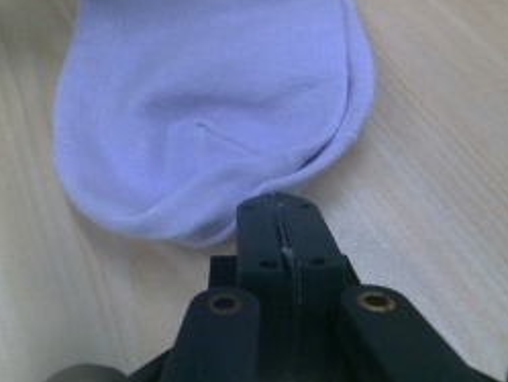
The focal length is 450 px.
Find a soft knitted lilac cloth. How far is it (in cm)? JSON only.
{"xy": [215, 88], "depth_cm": 11.5}
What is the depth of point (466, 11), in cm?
13.3
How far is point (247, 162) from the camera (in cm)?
10.0
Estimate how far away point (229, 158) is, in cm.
10.4
